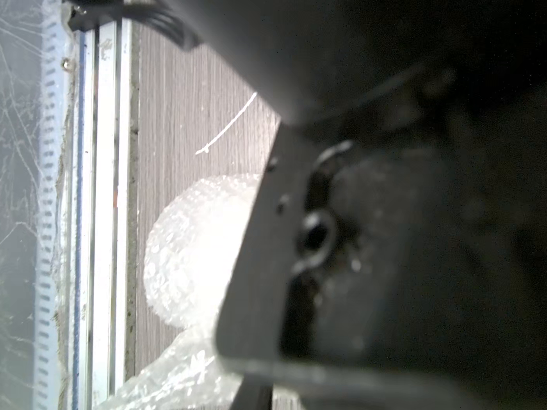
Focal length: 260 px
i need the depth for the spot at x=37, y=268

29.2 centimetres

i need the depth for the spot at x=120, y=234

24.0 centimetres

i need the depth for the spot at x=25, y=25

31.6 centimetres

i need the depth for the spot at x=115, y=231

24.2 centimetres

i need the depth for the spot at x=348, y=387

2.3 centimetres

